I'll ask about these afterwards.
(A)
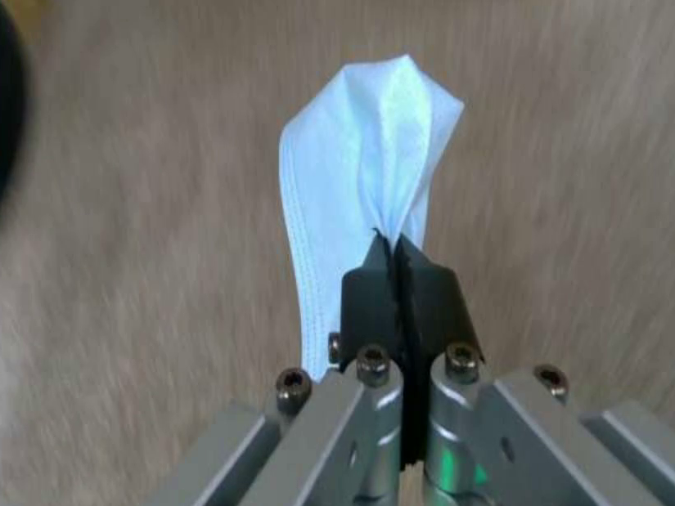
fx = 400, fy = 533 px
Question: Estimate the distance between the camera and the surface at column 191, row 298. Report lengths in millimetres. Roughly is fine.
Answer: 361 mm

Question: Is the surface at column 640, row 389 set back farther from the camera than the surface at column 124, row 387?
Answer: no

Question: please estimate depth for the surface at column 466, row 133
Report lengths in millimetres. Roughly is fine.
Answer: 318 mm

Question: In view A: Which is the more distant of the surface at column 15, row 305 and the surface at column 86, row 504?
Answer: the surface at column 15, row 305

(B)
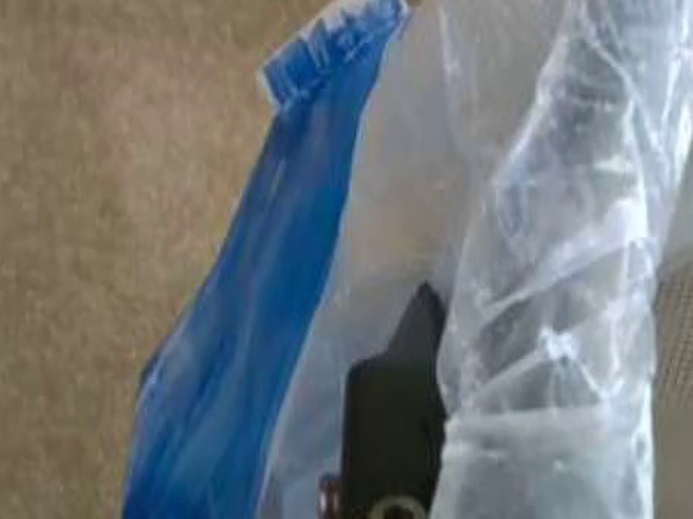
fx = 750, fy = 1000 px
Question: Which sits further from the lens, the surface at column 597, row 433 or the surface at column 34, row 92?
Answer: the surface at column 34, row 92

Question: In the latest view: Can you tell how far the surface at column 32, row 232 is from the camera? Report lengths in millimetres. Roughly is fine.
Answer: 448 mm

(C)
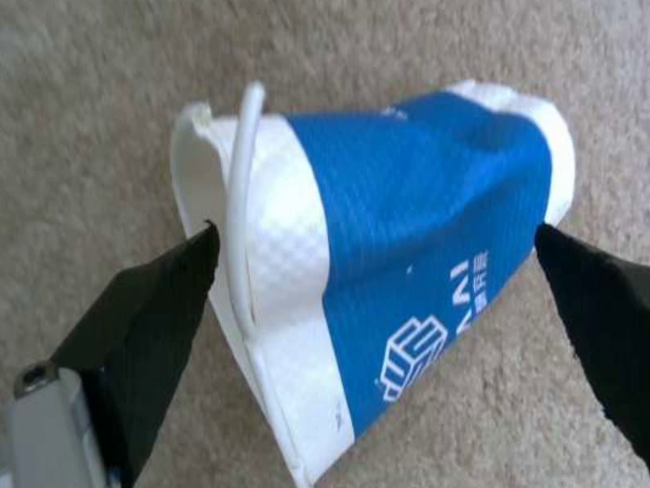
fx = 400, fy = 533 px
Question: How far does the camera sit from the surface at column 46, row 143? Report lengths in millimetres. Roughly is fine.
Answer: 129 mm

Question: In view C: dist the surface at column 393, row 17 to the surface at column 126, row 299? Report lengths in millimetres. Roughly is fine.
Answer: 137 mm

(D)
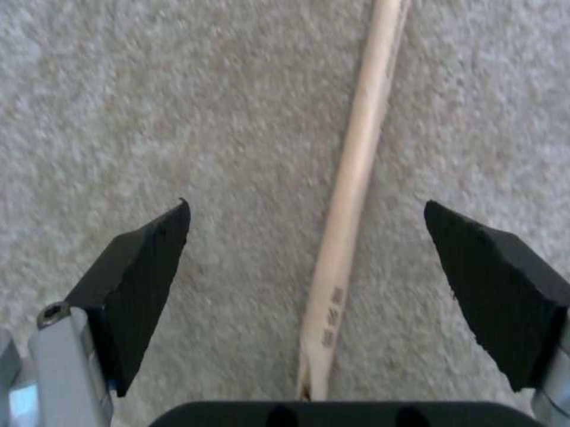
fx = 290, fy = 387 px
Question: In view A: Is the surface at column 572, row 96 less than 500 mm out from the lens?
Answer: yes

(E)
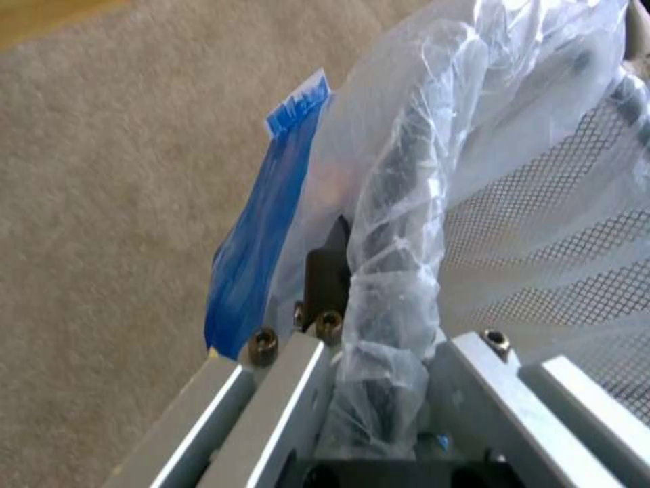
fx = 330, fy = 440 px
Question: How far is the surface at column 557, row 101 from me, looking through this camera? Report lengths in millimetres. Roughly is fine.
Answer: 148 mm

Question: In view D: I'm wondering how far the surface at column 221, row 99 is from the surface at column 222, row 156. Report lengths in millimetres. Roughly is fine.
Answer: 22 mm

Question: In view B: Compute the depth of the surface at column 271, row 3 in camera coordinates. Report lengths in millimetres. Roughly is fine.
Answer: 588 mm

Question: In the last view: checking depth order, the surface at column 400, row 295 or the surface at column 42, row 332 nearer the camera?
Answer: the surface at column 400, row 295

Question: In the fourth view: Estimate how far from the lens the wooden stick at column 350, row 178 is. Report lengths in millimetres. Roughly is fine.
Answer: 133 mm

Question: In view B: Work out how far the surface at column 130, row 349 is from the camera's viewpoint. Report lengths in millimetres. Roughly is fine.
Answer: 451 mm

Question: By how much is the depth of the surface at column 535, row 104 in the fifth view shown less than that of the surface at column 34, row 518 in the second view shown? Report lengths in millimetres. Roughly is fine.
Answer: 245 mm

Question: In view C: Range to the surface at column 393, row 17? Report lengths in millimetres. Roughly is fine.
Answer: 167 mm

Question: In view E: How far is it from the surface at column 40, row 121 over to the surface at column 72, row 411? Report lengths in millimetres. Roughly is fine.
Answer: 265 mm

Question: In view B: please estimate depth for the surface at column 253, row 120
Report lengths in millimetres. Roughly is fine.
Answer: 545 mm

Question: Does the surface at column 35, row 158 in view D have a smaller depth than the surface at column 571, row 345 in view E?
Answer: yes

